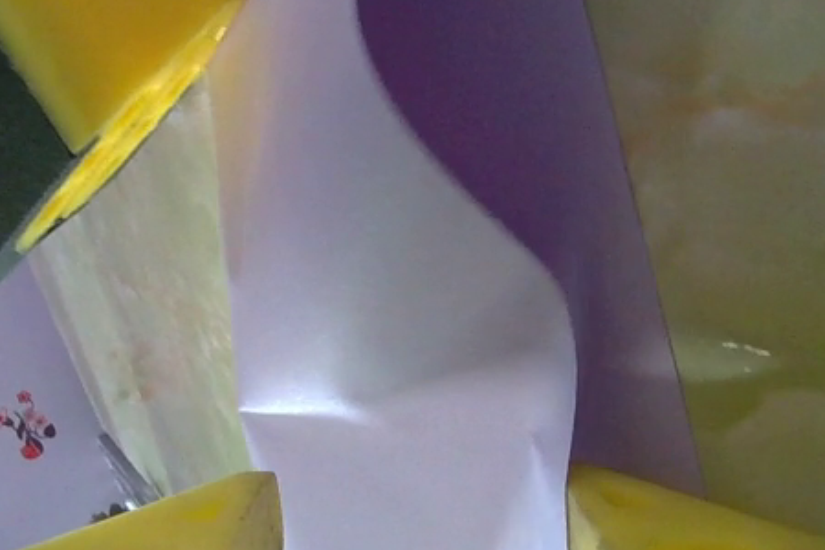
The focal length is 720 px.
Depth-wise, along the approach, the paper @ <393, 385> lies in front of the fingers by 0.031 metres.
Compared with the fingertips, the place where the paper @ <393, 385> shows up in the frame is higher.
